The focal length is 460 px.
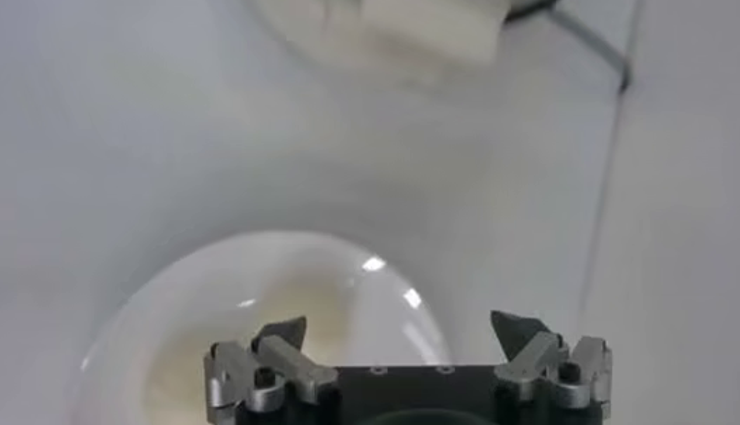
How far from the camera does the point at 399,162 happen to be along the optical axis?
1.444 feet

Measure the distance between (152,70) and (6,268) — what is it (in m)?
0.18

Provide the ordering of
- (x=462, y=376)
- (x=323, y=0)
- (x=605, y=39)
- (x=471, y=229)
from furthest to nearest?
(x=605, y=39) > (x=471, y=229) > (x=323, y=0) > (x=462, y=376)

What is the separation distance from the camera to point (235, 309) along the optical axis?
1.256ft

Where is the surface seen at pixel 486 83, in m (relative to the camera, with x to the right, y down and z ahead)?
(0.120, -0.132, 0.473)

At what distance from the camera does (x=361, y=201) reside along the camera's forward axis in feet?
1.40

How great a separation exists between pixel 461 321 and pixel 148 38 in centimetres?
37.5

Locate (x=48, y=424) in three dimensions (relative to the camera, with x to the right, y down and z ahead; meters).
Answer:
(-0.241, 0.159, 0.346)

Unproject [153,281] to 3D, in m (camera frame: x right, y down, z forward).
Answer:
(-0.162, 0.052, 0.350)

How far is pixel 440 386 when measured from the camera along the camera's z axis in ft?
0.50

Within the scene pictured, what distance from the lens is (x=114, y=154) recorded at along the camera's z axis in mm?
367

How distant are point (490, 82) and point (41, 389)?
0.47m

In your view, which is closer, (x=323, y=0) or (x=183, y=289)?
(x=323, y=0)

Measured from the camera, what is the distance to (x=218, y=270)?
1.213 feet

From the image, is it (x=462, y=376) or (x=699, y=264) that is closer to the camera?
(x=462, y=376)

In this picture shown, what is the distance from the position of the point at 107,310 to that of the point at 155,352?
0.05 metres

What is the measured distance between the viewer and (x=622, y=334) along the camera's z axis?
0.51 metres

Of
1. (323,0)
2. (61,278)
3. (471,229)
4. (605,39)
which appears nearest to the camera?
(323,0)

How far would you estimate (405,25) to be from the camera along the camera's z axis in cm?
23.4

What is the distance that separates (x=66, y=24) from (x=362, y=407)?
37.9 centimetres

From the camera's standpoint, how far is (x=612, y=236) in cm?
51.0

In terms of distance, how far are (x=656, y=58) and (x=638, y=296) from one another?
0.28 m
